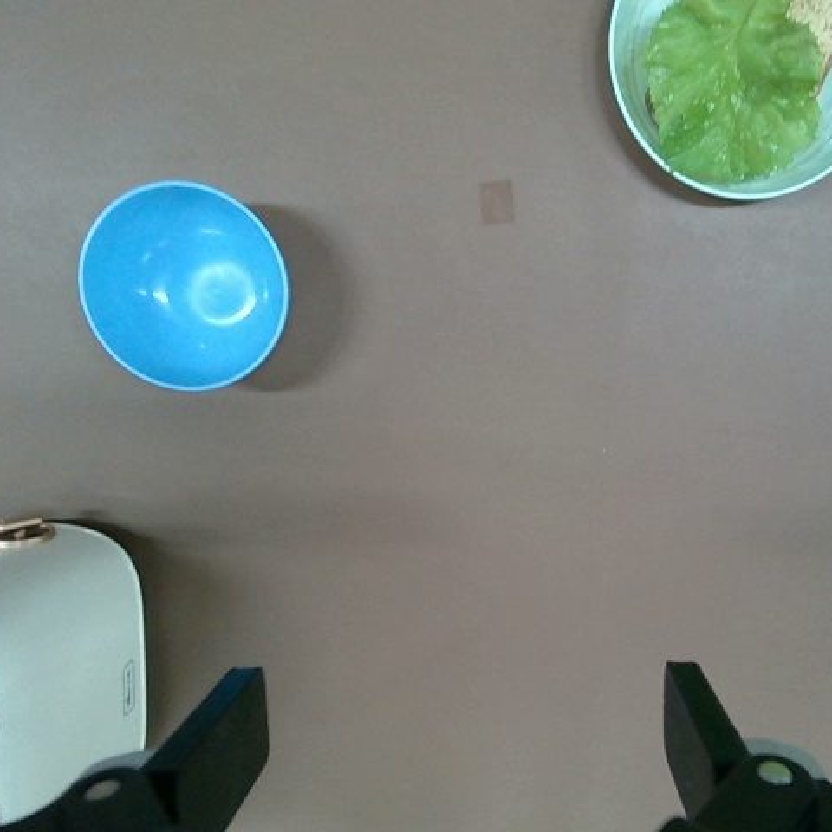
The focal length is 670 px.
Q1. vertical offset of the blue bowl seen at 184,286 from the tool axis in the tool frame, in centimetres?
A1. 13.2 centimetres up.

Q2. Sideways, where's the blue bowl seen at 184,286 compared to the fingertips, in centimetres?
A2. 22.5 centimetres left.

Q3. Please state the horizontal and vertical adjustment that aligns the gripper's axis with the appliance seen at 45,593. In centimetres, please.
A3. 28.7 centimetres left / 6.9 centimetres down.

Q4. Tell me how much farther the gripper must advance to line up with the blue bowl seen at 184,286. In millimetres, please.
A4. 327 millimetres.

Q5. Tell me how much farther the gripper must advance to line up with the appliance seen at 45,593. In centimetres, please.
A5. 25.5 centimetres.

